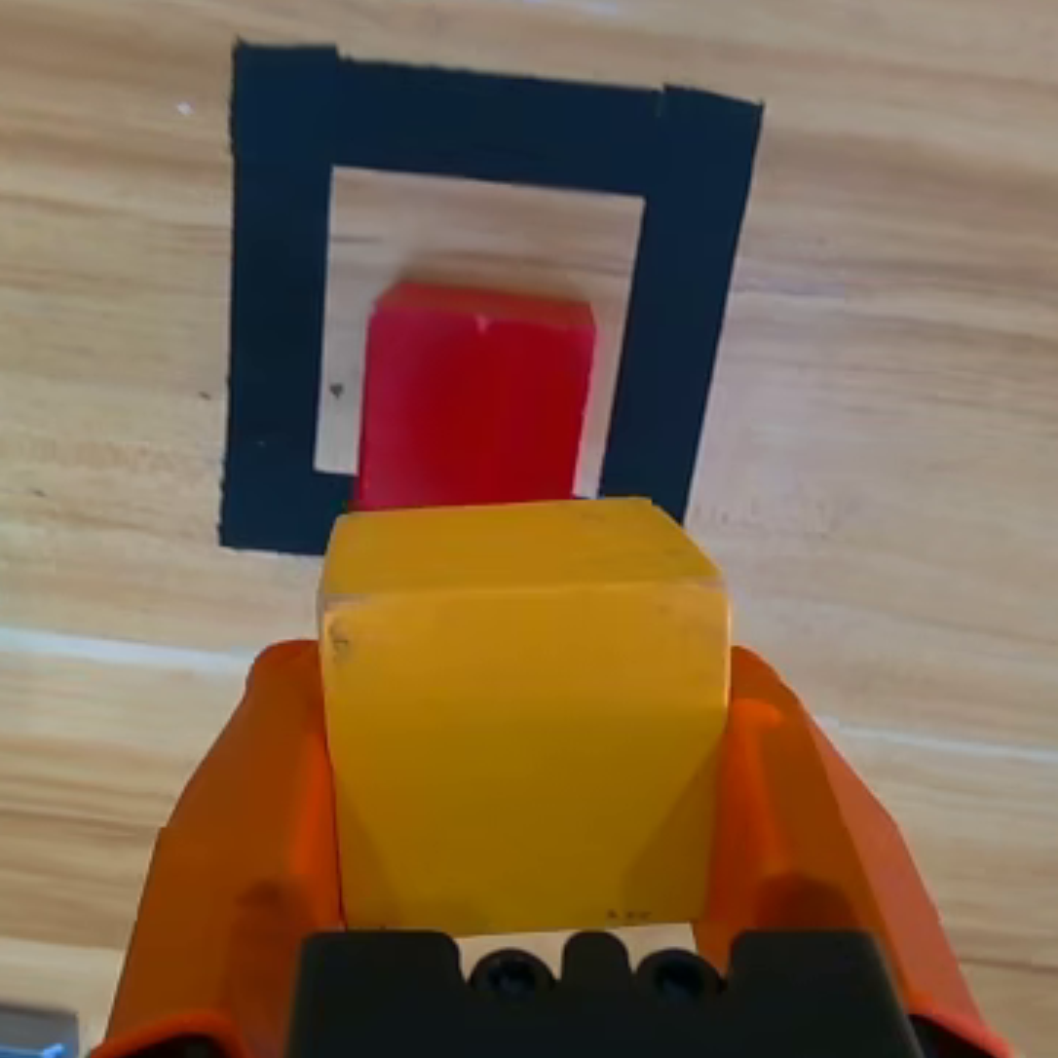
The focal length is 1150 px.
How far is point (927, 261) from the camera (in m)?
0.227
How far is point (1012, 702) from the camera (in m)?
0.263
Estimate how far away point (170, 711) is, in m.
0.275
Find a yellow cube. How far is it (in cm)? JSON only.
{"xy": [527, 659], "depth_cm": 11.4}
